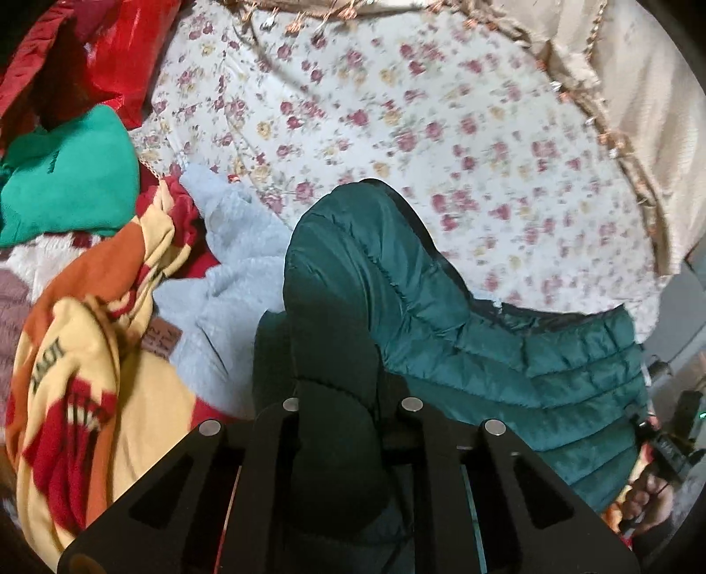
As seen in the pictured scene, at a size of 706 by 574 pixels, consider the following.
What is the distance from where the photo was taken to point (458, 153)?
343mm

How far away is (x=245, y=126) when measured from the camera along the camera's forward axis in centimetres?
30.8

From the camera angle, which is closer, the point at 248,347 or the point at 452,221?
the point at 248,347

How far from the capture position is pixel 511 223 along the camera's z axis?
37.2 cm

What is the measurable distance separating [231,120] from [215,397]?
347mm

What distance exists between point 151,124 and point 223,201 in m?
0.25

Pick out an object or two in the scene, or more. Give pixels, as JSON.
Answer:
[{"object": "green jacket", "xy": [441, 318]}]

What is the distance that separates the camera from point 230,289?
0.27 metres

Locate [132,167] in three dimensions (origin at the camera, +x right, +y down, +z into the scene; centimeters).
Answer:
(-24.7, -13.8, 21.1)

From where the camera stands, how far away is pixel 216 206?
25.8 cm

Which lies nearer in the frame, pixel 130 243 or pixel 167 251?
pixel 130 243

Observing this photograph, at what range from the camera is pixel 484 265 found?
1.254 feet

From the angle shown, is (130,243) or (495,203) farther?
(495,203)

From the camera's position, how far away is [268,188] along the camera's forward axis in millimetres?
327

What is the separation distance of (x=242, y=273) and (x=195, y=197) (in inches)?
4.08

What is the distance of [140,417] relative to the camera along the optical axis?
6.03 inches

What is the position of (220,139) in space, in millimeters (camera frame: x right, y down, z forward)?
(-178, -207, 305)

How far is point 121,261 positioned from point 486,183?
46.8 centimetres
